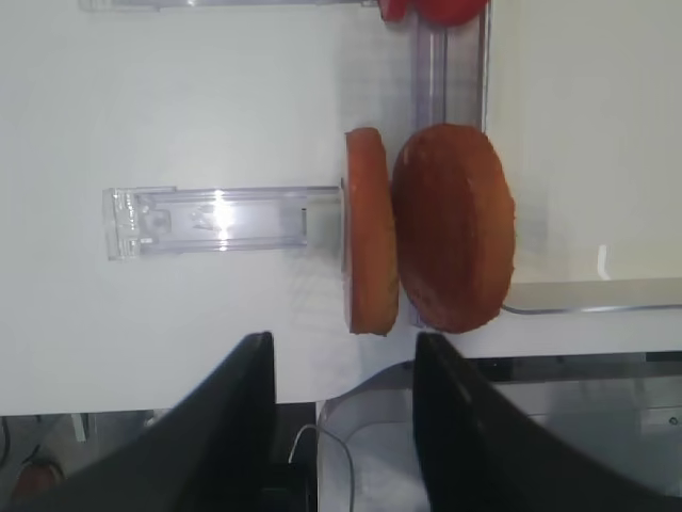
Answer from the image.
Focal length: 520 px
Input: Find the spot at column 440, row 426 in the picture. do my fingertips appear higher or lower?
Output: In the picture, the fingertips appear higher than the spot at column 440, row 426.
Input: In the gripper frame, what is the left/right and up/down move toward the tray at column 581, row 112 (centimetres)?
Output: Shift 13.1 centimetres to the right and 2.6 centimetres up.
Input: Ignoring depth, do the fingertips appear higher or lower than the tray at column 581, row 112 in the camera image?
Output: The fingertips are lower in the camera image.
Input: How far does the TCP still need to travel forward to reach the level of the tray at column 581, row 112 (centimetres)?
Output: Still 18.7 centimetres.
